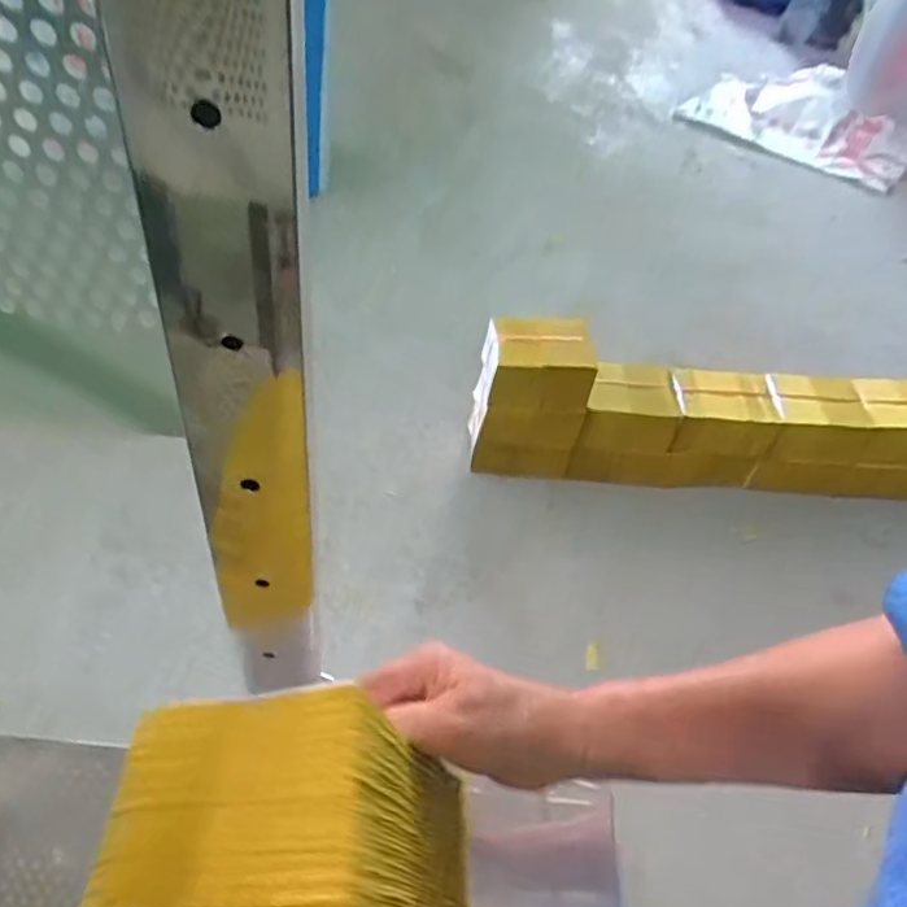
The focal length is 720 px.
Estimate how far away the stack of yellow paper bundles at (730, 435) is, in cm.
169.2
